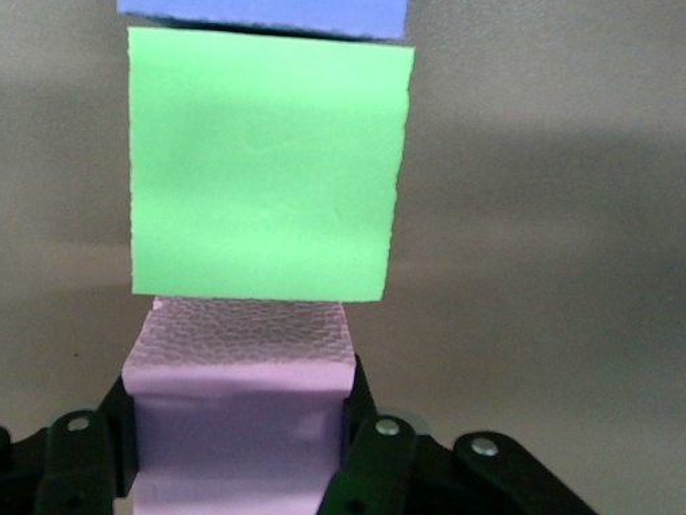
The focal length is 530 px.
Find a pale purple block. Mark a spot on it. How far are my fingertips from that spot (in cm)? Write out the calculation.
Where the fingertips would meet: at (246, 394), depth ≈ 16.4 cm
Pale purple block: at (242, 407), depth ≈ 12.1 cm
Ahead = object depth − fingertip depth = 12.1 − 16.4 = -4.3 cm
Right of the fingertips ≈ 0.2 cm
Down from the fingertips ≈ -1.3 cm
Total distance = √(ahead² + right² + down²) = √((-4.3)² + 0.2² + (-1.3)²) = 4.5 cm
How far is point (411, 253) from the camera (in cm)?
18.1
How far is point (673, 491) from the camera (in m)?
0.219
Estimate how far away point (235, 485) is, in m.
0.128
